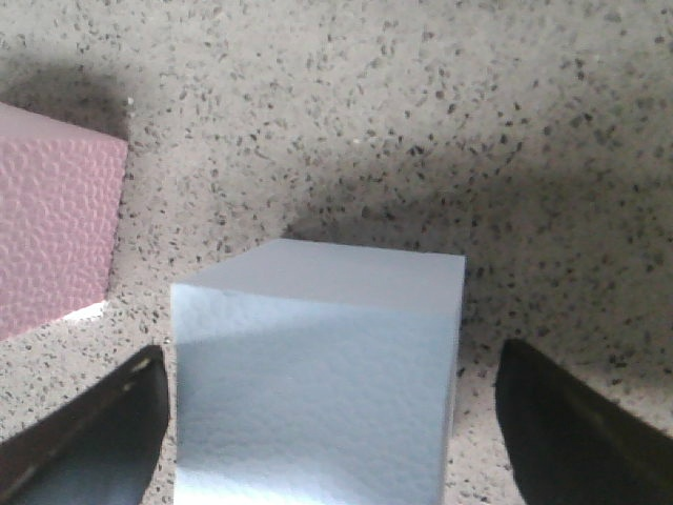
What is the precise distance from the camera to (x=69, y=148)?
15.3 centimetres

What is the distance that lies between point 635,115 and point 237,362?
0.118 m

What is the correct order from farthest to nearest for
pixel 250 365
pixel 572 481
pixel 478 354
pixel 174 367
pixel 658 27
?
pixel 174 367 > pixel 478 354 > pixel 658 27 > pixel 250 365 > pixel 572 481

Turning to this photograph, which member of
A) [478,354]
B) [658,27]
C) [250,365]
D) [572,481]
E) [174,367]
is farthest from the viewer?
[174,367]

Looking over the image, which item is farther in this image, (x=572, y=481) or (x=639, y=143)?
(x=639, y=143)

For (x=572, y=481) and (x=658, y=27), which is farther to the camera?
(x=658, y=27)

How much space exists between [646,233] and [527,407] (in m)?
0.069

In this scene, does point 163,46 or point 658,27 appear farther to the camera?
point 163,46

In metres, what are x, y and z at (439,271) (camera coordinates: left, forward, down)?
(-0.026, 0.129, 0.008)

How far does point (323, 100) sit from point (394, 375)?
0.299 feet

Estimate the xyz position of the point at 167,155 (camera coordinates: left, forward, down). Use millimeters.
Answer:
(56, 175, -29)

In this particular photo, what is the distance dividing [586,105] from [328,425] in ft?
0.346

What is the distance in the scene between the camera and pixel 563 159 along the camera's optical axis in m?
0.142

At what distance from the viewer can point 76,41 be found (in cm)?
17.8

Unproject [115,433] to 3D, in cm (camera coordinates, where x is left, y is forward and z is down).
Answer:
(3.7, 8.9, 3.3)

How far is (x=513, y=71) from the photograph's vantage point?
0.142m

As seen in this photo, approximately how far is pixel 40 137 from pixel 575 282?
153 mm

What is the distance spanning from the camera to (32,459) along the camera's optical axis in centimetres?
7.2

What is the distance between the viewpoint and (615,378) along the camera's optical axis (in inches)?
5.78

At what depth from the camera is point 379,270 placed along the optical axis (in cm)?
12.8

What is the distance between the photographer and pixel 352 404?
102 mm

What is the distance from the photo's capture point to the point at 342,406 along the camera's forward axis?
10.3 cm

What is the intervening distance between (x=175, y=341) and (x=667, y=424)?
5.29 inches
